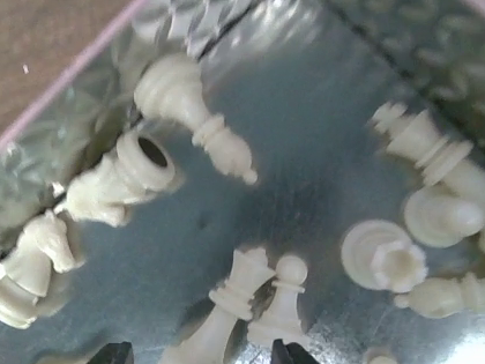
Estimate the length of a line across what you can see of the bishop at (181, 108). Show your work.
Real size ≈ 3.2 cm
Endpoints: (153, 64), (222, 173)
Apparent size = √((222 − 153)² + (173 − 64)²) = 129 px
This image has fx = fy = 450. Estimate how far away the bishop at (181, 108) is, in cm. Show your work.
Distance = focal length × real size ÷ apparent size = 450 × 3.2 ÷ 129 = 11.2 cm
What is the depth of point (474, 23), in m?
0.08
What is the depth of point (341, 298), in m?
0.12
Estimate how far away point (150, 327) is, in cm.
13.2
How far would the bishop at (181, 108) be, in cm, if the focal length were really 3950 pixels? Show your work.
Distance = focal length × real size ÷ apparent size = 3950 × 3.2 ÷ 129 = 98.0 cm
